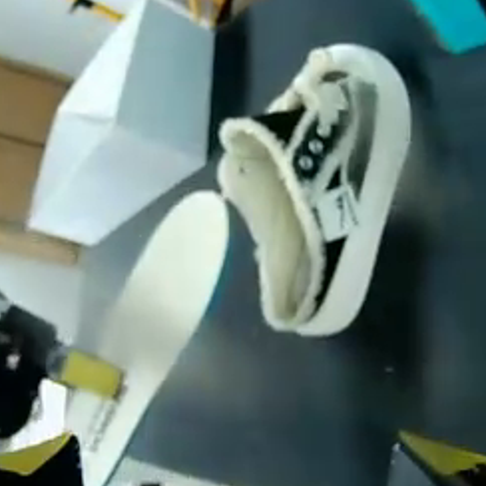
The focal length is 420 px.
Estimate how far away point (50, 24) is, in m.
1.529
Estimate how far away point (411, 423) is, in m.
0.269
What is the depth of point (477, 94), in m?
0.268
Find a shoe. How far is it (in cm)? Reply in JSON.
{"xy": [309, 170], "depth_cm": 28.2}
